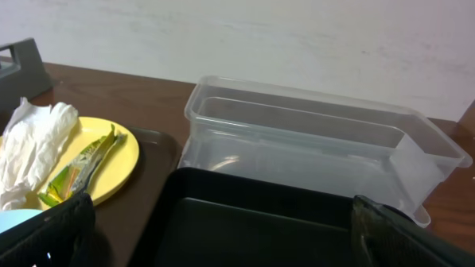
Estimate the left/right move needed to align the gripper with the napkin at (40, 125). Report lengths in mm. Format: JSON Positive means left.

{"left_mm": 240}

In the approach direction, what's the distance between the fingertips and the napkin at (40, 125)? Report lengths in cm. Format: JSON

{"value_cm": 24}

